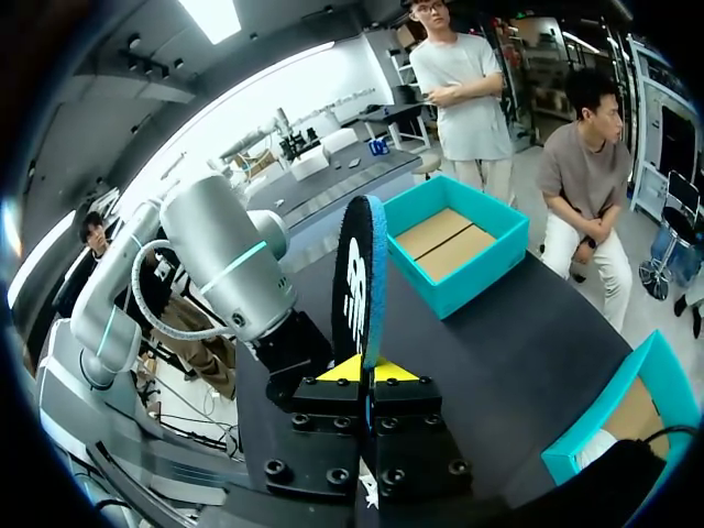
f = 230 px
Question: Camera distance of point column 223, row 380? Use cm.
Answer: 136.5

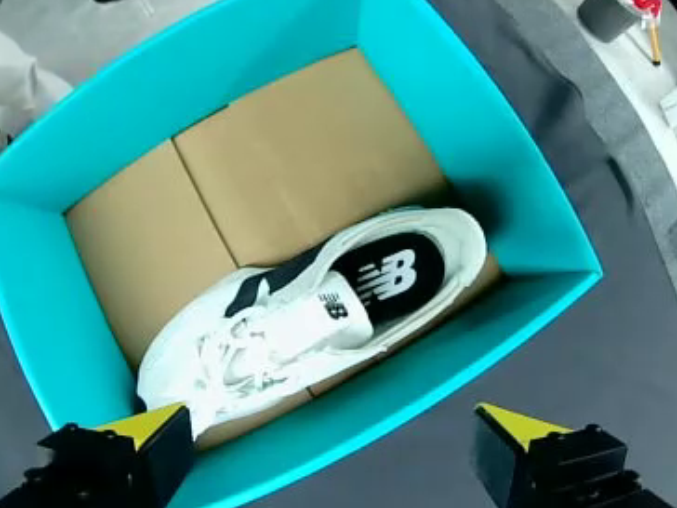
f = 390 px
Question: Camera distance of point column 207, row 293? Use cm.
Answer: 30.2

